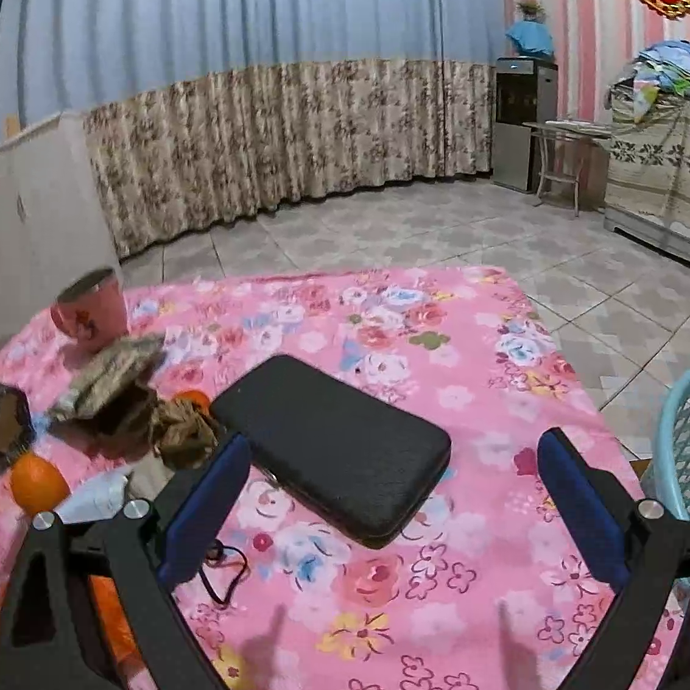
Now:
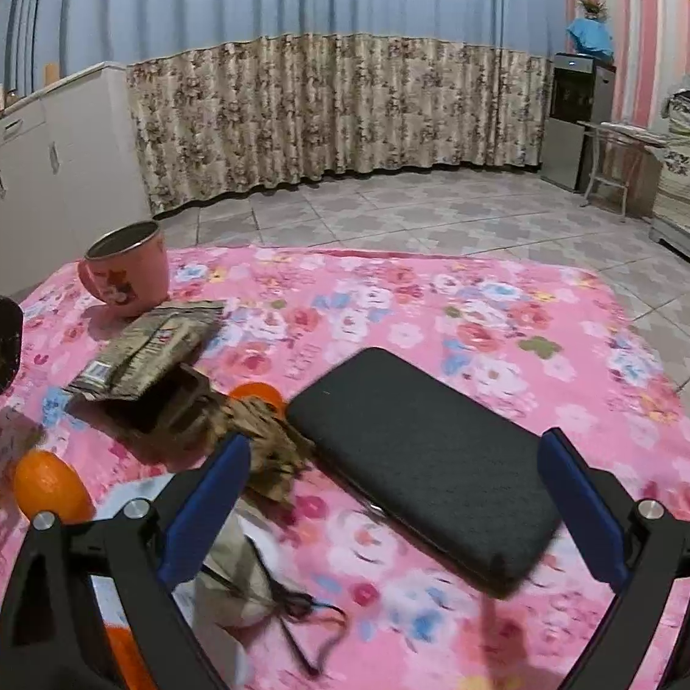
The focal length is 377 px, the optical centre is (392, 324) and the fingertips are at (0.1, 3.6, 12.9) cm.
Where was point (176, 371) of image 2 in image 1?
[131, 389]
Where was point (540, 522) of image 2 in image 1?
[408, 485]
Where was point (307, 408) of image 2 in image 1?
[225, 404]
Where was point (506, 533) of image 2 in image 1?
[380, 494]
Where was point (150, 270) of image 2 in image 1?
[109, 309]
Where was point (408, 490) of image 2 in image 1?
[300, 463]
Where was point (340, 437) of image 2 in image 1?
[247, 424]
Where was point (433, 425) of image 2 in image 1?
[320, 411]
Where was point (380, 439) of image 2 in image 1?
[277, 423]
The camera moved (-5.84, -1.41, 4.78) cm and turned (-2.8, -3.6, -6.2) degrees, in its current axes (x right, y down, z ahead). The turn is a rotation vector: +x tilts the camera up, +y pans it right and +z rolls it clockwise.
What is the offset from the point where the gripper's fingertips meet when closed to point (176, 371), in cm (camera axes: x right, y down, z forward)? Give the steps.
Same point in image 1: (131, 389)
Lens distortion: too large to triangulate
Depth ≈ 22.1 cm
Right of the camera ≈ -14.4 cm
Down from the camera ≈ 3.1 cm
Offset = (right, down, depth) - fingertips = (-14.4, 3.1, 22.1) - (0.1, 3.6, 12.9) = (-14.5, -0.5, 9.2) cm
Between the fingers? no
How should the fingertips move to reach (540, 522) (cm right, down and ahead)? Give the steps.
Same point in image 1: (408, 485)
Lens distortion: too large to triangulate
Depth ≈ 14.3 cm
Right of the camera ≈ 6.7 cm
Down from the camera ≈ 9.0 cm
Offset = (right, down, depth) - fingertips = (6.7, 9.0, 14.3) - (0.1, 3.6, 12.9) = (6.6, 5.4, 1.4) cm
Between the fingers? no
